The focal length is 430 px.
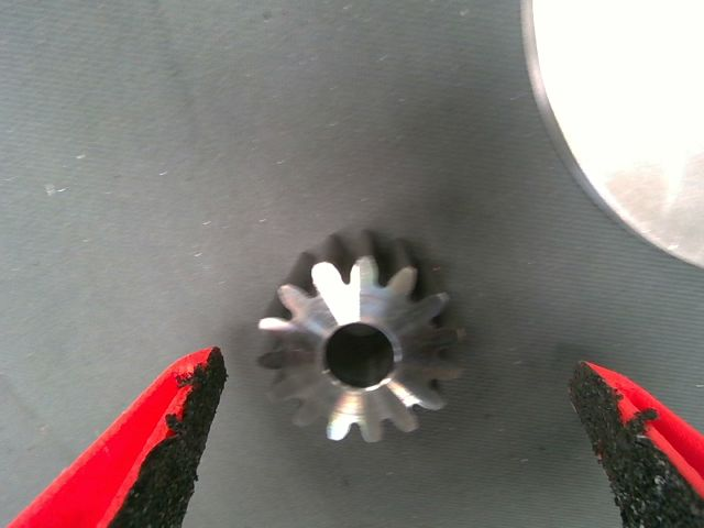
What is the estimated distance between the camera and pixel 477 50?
3.51 inches

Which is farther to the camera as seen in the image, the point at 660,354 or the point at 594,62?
the point at 660,354

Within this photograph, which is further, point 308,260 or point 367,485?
point 367,485

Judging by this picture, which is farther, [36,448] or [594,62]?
[36,448]

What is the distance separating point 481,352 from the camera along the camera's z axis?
111mm

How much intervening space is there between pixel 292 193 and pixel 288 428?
0.07 m

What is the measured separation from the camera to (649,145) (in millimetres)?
91

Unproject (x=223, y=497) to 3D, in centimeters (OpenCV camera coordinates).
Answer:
(-4.0, 6.8, 12.5)

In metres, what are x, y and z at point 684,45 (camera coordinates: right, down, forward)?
(0.065, -0.045, 0.085)

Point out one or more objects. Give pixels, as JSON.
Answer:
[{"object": "flat-lying gear", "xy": [362, 351]}]

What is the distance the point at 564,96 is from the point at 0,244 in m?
0.14

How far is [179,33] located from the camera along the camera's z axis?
89mm

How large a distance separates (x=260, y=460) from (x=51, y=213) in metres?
0.08

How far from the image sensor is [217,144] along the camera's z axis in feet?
0.31

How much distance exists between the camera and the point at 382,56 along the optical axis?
9.0cm

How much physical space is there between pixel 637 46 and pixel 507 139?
0.097ft

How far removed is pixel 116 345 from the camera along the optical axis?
111 millimetres

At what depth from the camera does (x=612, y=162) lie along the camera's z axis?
0.302 feet
